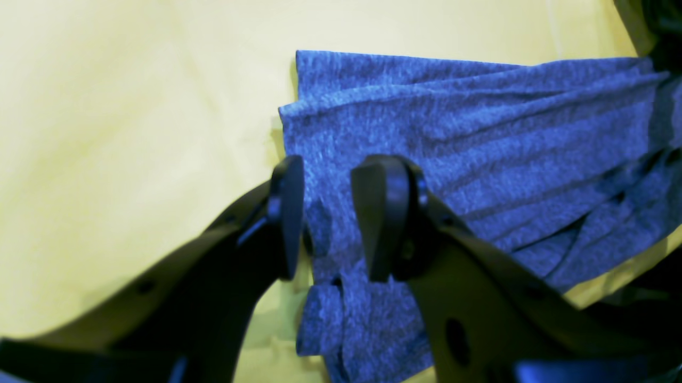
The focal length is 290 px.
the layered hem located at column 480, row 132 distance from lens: 211 mm
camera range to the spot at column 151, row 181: 154 mm
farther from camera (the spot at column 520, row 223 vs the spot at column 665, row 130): the spot at column 665, row 130
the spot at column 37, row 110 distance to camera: 139 mm
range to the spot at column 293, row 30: 172 mm
